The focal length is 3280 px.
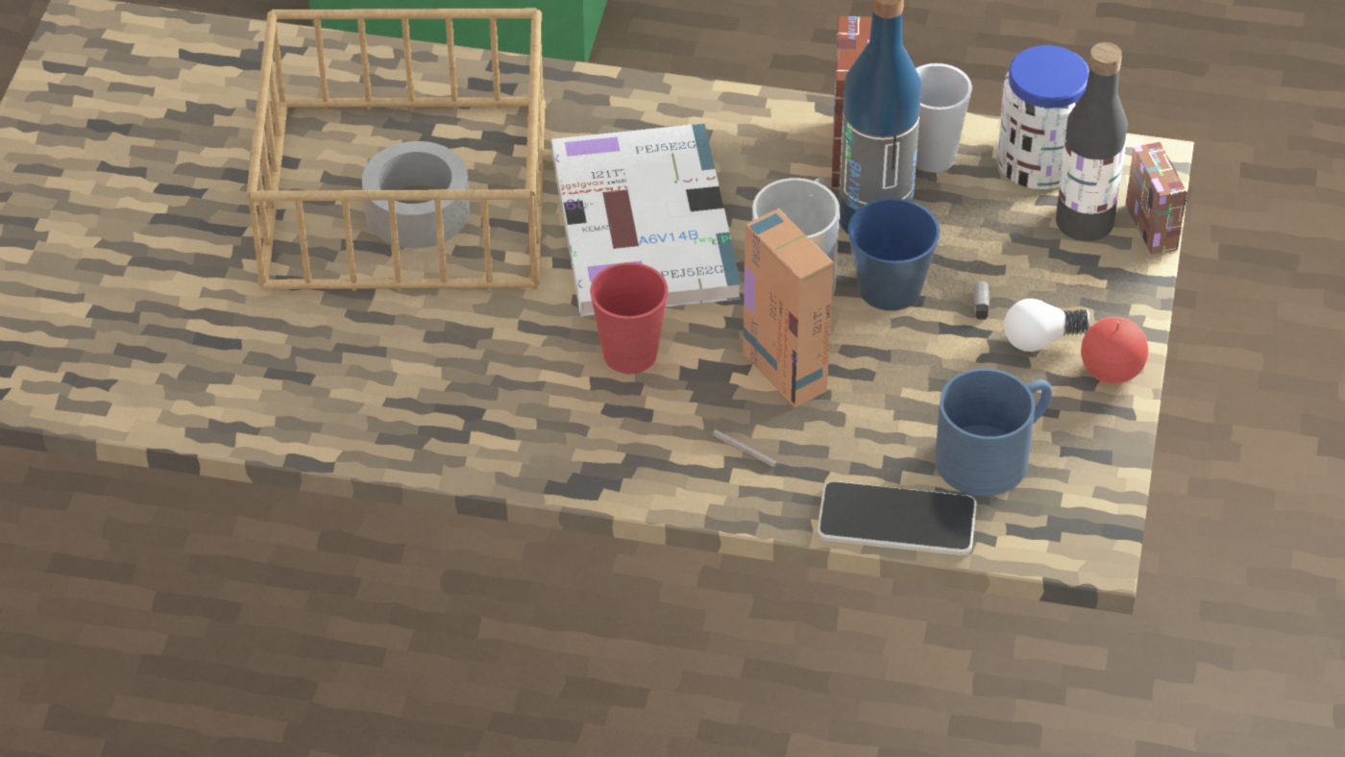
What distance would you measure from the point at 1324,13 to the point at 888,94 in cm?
175.1

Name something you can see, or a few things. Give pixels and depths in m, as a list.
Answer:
- book (647, 210): 3.346 m

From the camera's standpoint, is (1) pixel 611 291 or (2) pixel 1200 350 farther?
(2) pixel 1200 350

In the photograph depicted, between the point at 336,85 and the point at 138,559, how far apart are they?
849 mm

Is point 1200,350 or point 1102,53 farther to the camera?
point 1200,350

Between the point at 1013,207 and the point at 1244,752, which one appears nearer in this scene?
the point at 1013,207

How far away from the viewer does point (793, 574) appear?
406.6 centimetres

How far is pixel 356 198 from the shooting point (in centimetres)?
320.2

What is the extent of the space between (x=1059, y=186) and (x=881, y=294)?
25.9cm

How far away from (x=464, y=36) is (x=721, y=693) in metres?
1.193

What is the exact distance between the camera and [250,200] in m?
3.205

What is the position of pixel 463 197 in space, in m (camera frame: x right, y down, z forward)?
(-0.204, -0.177, 3.202)

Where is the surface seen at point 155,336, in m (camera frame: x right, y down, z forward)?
(-0.514, -0.042, 3.258)

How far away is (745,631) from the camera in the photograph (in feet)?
13.144

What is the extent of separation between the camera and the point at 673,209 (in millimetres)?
3347

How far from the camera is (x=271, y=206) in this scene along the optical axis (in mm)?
3361

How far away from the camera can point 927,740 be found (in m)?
3.896

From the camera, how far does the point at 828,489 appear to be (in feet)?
10.207
